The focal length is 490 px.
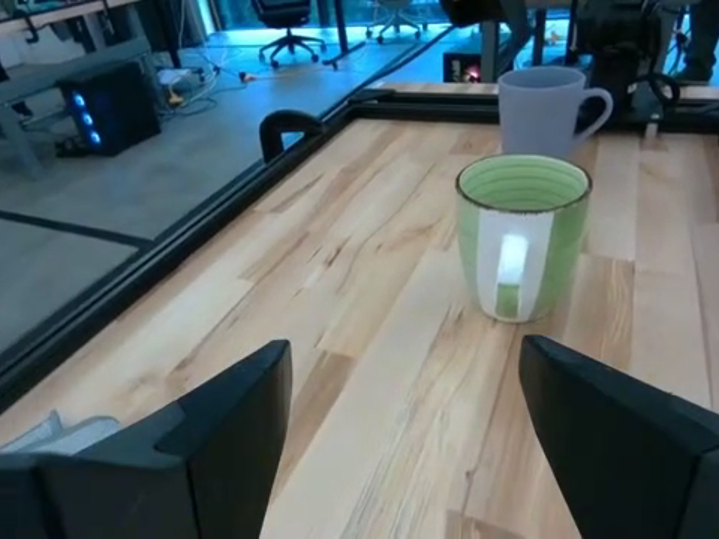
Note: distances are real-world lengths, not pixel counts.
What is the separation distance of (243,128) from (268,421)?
332.4 cm

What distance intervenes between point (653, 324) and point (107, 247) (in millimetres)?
2211

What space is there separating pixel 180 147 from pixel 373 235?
286.9 centimetres

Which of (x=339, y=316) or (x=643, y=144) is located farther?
(x=643, y=144)

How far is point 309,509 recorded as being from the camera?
10.48 inches

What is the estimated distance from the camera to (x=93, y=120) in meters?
2.867

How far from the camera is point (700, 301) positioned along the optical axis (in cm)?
36.5

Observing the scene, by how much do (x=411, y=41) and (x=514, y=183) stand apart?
4.599 meters

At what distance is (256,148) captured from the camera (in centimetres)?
286.6

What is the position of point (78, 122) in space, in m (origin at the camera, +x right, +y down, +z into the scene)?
(-1.699, -0.892, 2.913)

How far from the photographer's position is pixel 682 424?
64 millimetres

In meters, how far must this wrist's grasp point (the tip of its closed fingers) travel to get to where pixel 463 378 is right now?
0.235

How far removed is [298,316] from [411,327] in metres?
0.093

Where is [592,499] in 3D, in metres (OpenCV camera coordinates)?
(0.038, 0.037, 0.078)

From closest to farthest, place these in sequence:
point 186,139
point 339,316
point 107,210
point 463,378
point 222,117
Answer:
point 463,378
point 339,316
point 107,210
point 186,139
point 222,117

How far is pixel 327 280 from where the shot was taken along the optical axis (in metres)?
0.436

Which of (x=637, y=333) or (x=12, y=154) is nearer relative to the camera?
(x=637, y=333)

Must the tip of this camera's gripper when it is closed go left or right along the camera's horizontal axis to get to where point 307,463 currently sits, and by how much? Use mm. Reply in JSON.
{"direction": "left", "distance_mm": 41}

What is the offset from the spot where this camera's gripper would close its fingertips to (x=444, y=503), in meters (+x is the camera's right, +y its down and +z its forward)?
(0.036, 0.107, 0.152)

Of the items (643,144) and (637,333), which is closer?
(637,333)

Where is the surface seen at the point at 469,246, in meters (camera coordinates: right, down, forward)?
(0.076, -0.016, 0.335)

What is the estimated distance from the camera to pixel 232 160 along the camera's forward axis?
2759 millimetres

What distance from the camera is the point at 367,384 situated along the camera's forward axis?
0.335 meters

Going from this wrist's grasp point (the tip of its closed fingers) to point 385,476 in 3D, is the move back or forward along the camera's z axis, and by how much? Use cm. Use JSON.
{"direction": "forward", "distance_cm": 16.8}

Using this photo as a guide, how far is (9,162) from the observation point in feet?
10.223

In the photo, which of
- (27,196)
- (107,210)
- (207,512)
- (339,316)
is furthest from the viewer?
(27,196)

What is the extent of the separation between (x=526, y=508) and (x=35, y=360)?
0.360 m
